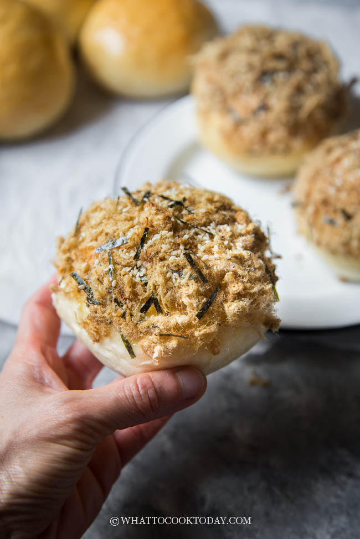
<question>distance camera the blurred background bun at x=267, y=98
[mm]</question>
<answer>It's 439 millimetres away.</answer>
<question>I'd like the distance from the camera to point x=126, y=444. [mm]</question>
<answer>364 millimetres from the camera.</answer>
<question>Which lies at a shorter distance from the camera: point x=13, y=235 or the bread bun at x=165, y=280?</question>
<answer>The bread bun at x=165, y=280 sits closer.</answer>
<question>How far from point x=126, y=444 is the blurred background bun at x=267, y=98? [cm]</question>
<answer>Looks like 22.7 centimetres.</answer>
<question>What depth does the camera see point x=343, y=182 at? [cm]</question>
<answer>Its depth is about 39.9 centimetres.</answer>
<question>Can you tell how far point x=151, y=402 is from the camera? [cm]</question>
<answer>I'd say 28.9 centimetres.</answer>
